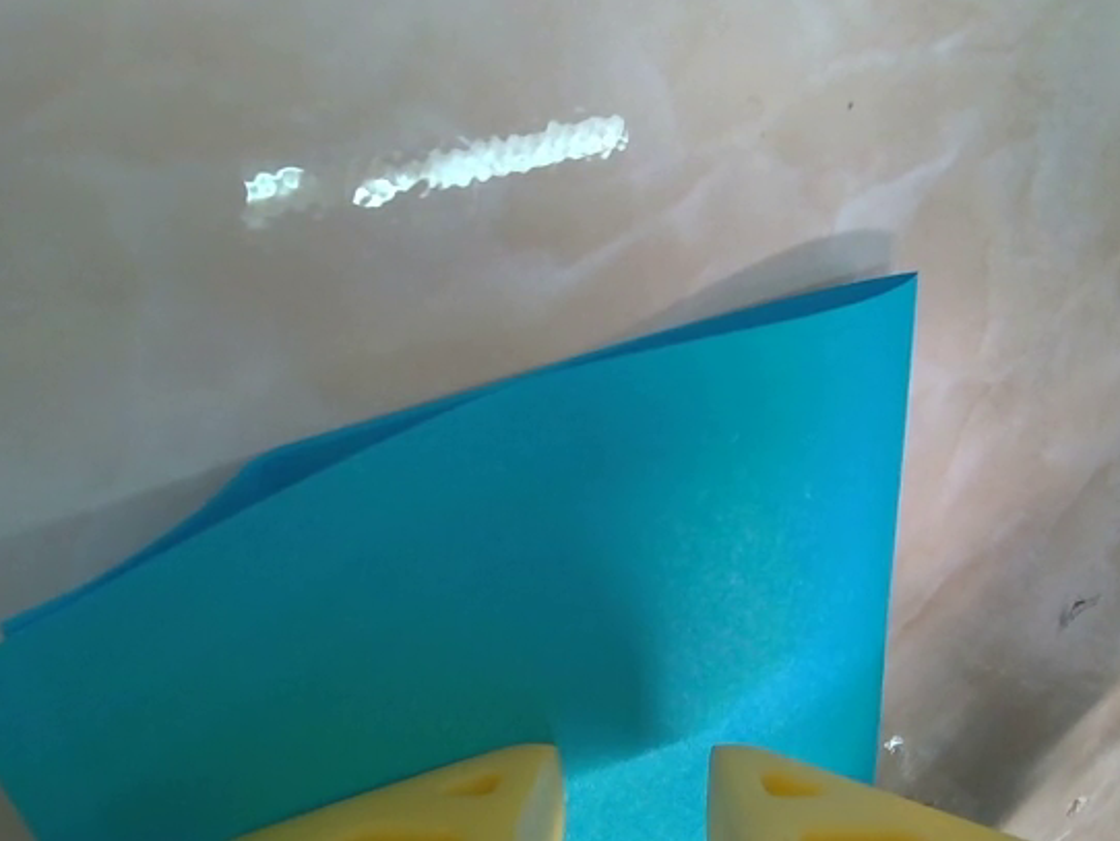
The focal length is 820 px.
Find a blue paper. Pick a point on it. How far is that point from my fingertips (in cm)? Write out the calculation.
Where the fingertips would meet: pixel (630, 781), depth ~ 9.4 cm
Blue paper: pixel (616, 554), depth ~ 8.5 cm
Ahead = object depth - fingertip depth = 8.5 - 9.4 = -0.9 cm
Right of the fingertips ~ -0.1 cm
Down from the fingertips ~ -2.7 cm
Straight-line distance = sqrt(ahead**2 + right**2 + down**2) = sqrt((-0.9)**2 + (-0.1)**2 + (-2.7)**2) = 2.8 cm
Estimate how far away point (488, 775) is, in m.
0.081
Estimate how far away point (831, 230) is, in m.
0.089
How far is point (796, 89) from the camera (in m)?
0.081
